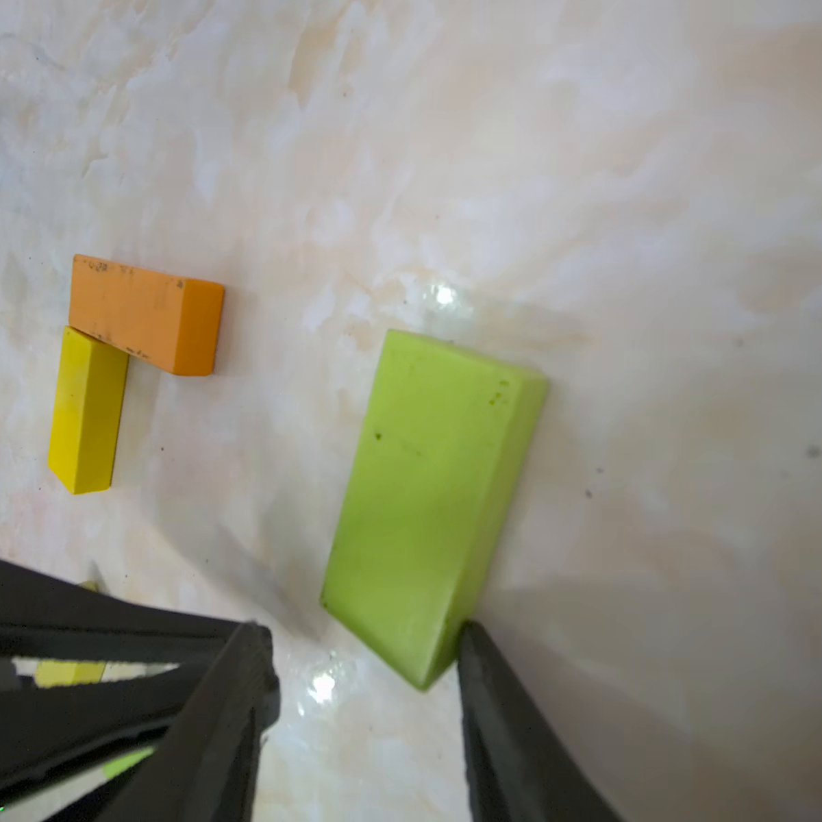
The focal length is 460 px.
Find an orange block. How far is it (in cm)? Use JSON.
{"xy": [144, 314], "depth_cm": 15.2}
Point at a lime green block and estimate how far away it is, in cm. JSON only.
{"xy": [429, 498], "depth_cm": 8.6}
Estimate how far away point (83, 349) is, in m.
0.180
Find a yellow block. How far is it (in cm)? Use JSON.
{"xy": [84, 414], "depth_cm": 18.1}
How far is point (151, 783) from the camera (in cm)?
6.0
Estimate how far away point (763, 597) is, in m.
0.069
